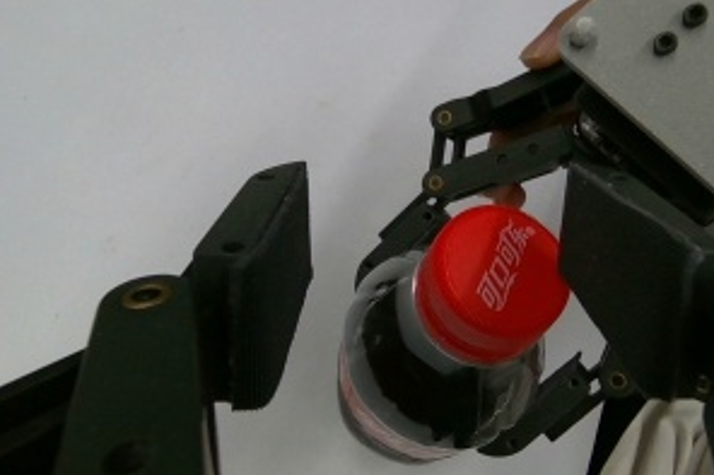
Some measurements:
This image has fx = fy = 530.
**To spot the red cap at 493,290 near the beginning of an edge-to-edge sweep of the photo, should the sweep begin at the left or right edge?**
right

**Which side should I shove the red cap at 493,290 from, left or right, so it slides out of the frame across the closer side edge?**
left

